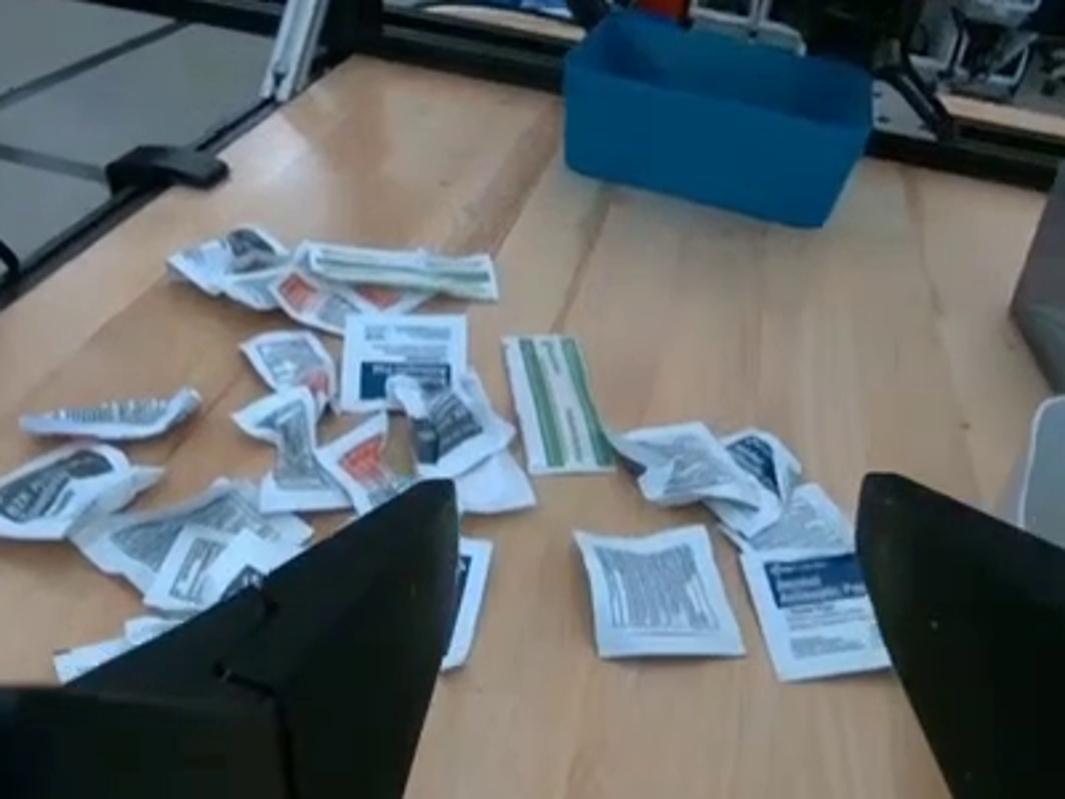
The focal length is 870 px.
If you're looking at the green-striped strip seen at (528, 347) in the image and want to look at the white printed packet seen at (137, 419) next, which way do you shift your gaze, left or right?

left

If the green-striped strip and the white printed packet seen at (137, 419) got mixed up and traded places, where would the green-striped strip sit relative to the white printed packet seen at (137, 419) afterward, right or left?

left

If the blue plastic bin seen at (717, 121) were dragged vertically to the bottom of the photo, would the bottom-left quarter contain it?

no

